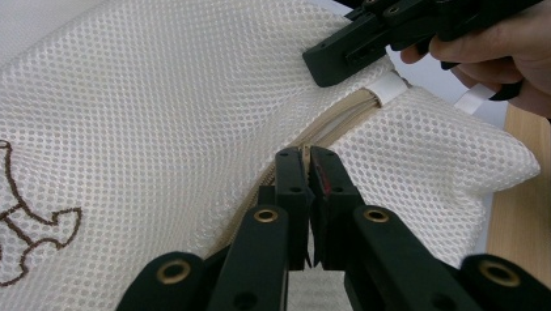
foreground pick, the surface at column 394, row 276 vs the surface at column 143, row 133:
The surface at column 394, row 276.
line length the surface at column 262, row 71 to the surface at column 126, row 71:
8.7 centimeters.
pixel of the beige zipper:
column 333, row 119
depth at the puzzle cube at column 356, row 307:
Not visible.
